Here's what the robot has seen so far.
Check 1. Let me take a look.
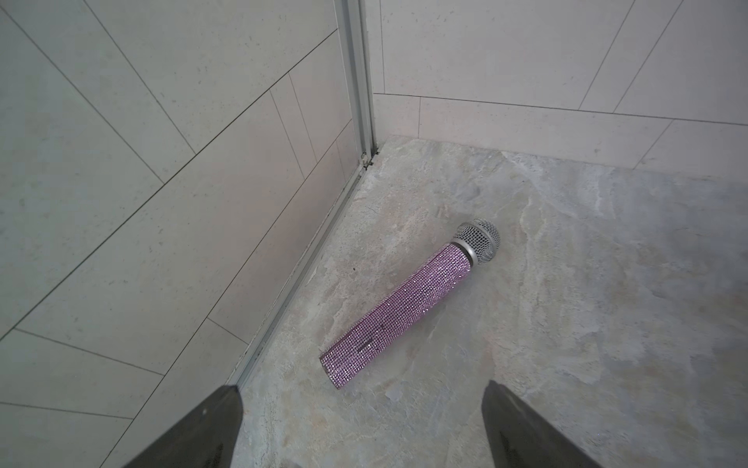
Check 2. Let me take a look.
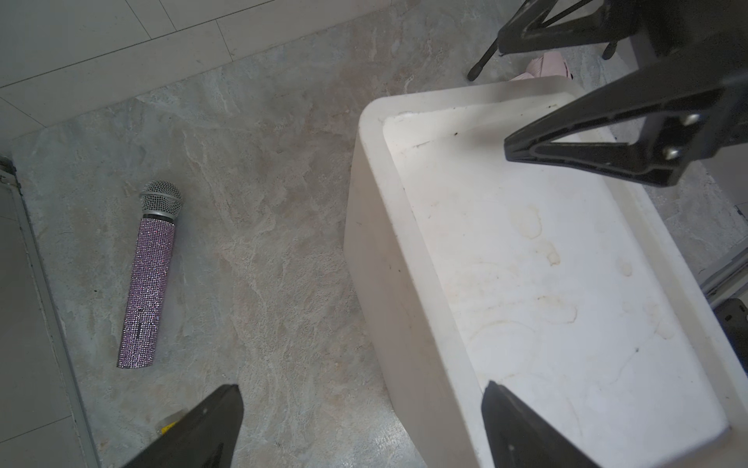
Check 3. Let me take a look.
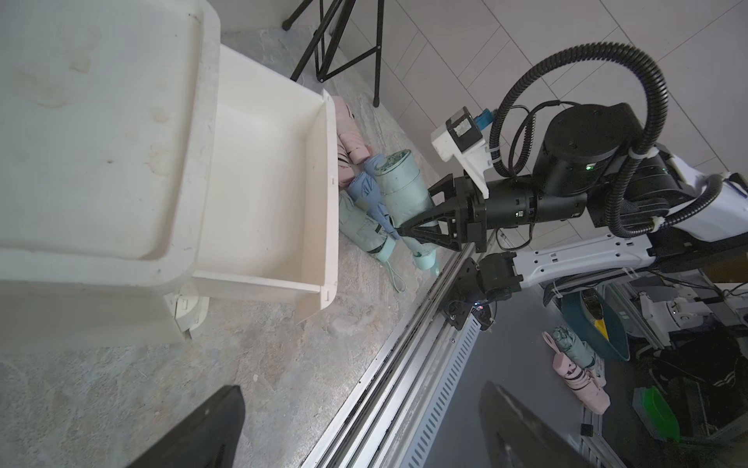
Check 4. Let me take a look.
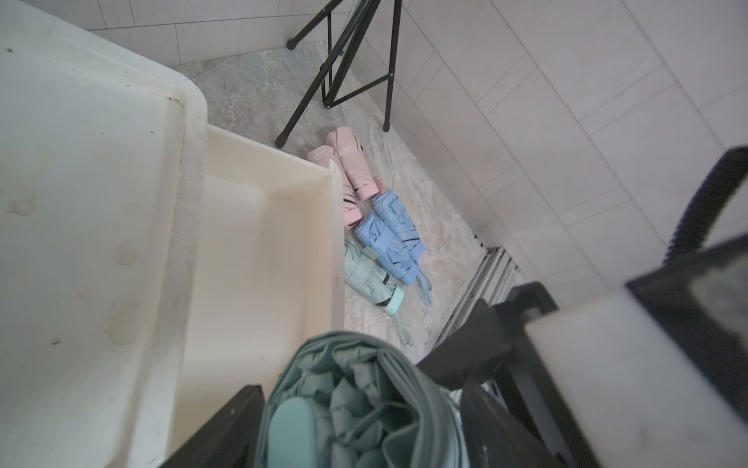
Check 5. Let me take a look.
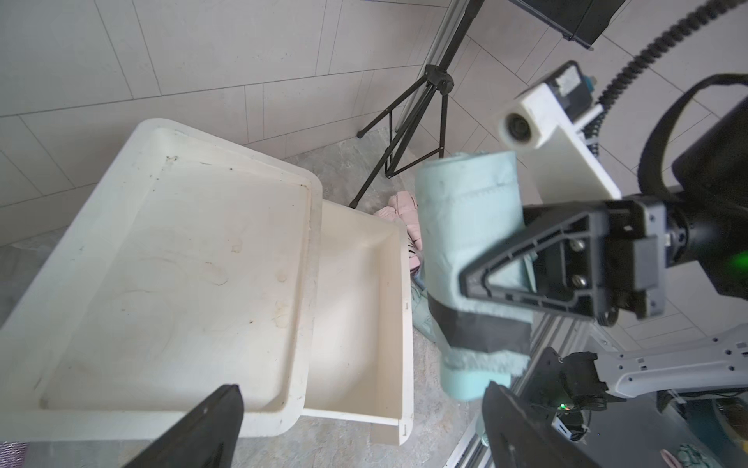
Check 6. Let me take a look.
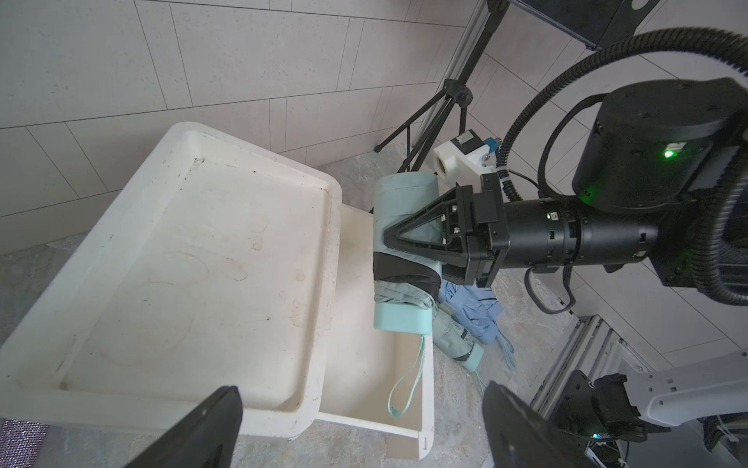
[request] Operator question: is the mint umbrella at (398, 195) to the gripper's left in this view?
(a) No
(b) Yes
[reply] a
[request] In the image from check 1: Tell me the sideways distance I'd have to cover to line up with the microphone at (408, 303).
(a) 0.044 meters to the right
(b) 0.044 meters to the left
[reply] a
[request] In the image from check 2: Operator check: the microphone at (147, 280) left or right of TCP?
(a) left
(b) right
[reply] a
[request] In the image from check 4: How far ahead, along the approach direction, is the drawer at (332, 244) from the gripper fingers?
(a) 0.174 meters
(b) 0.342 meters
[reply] a
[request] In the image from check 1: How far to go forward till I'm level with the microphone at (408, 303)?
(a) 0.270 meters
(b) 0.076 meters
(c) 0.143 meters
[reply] c
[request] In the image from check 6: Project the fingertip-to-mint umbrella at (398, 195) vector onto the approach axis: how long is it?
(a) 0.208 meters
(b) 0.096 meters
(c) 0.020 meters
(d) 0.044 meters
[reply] a
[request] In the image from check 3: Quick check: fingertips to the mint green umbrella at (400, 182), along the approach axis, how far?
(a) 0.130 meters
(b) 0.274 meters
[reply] b
